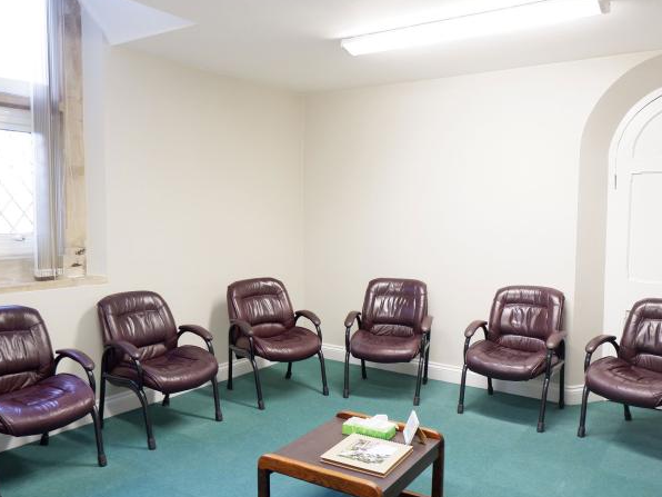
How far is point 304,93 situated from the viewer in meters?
5.59

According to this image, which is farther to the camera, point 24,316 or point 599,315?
point 599,315

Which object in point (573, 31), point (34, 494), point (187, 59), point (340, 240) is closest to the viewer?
point (34, 494)

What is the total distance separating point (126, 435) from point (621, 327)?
3631 mm

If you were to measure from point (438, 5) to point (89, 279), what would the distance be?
111 inches

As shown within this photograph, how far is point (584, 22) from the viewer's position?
331cm

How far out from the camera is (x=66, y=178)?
3885 mm

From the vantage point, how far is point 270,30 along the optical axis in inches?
141

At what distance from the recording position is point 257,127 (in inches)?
203

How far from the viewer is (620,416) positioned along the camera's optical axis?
401 centimetres

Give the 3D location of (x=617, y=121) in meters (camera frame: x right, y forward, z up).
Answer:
(2.12, 4.26, 0.94)

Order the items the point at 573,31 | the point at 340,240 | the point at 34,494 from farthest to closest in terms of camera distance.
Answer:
1. the point at 340,240
2. the point at 573,31
3. the point at 34,494

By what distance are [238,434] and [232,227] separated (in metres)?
1.87

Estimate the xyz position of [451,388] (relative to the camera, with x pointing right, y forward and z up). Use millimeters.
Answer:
(979, 4679, -1136)

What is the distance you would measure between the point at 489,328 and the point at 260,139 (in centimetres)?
256

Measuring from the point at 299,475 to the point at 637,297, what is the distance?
3098mm

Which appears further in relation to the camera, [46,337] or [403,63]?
[403,63]

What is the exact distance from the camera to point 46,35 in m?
3.73

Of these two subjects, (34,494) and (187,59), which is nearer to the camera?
(34,494)

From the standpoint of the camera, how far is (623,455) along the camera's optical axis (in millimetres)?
3398

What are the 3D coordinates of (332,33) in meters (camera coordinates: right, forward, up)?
(0.01, 3.64, 1.35)

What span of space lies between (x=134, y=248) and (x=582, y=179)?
3304 mm

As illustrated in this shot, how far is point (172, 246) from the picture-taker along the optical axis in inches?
175
